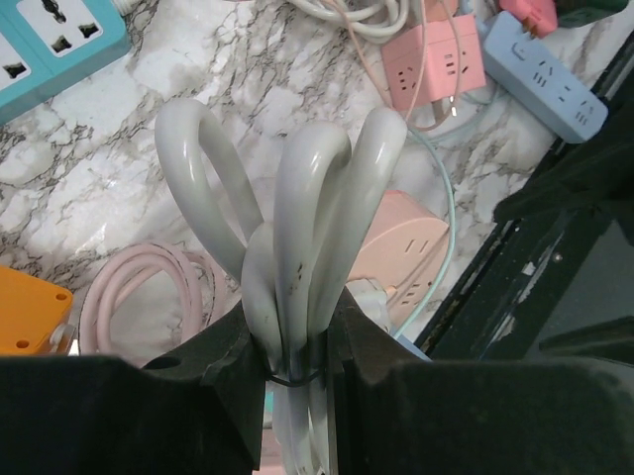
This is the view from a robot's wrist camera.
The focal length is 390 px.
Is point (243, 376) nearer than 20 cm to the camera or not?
Yes.

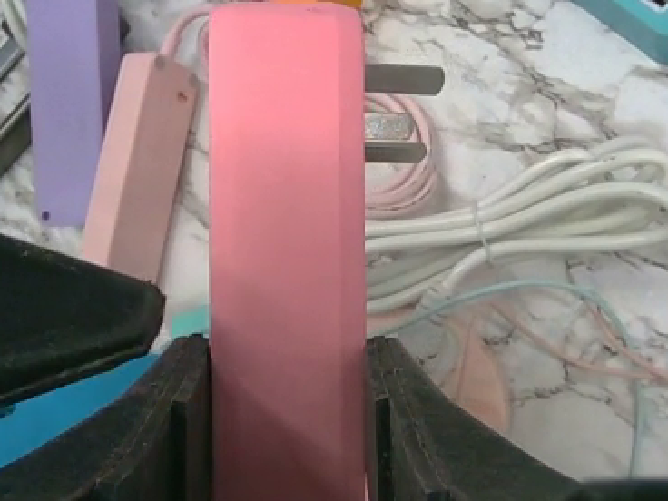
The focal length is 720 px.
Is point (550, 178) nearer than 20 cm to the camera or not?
No.

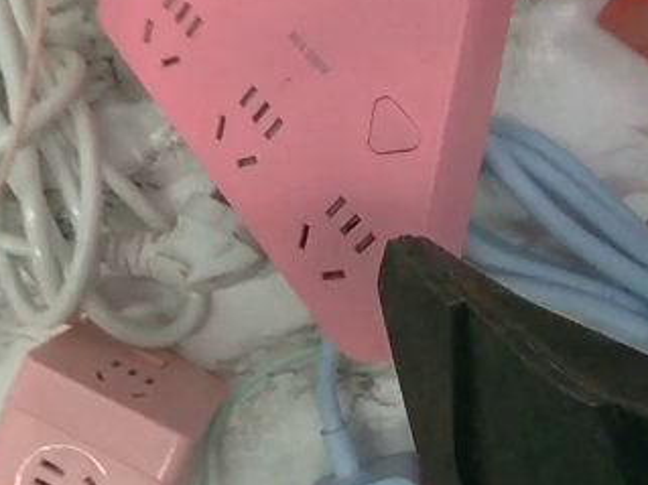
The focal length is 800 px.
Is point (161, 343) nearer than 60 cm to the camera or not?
Yes.

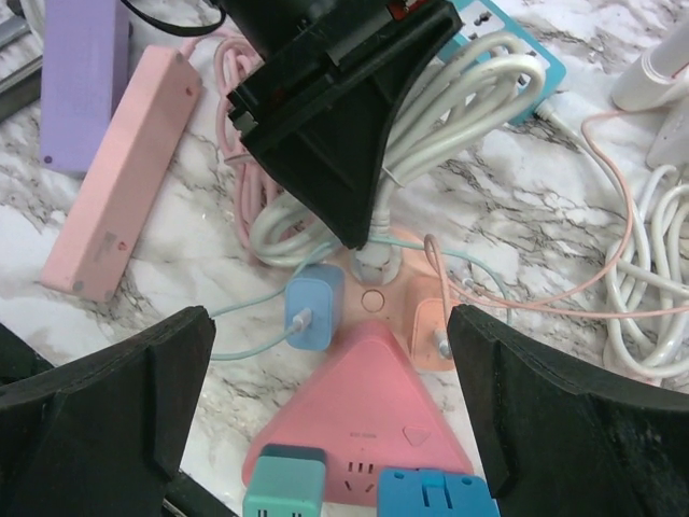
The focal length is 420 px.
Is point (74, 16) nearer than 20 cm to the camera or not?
No.

